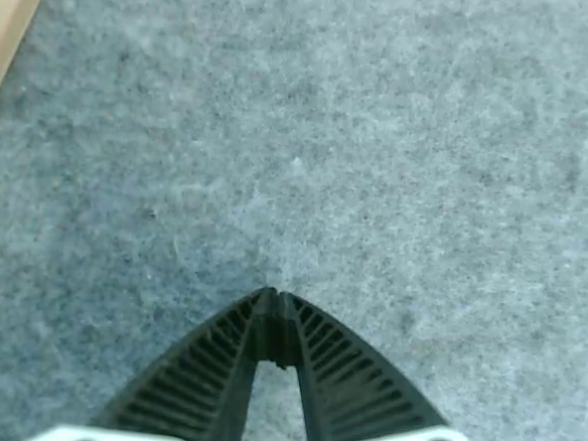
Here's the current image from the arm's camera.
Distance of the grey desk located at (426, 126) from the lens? 15.8 cm
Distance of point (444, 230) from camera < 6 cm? no
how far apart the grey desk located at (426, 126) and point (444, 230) 3.7 cm
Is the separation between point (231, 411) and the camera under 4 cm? no
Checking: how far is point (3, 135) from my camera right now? 15.7 cm
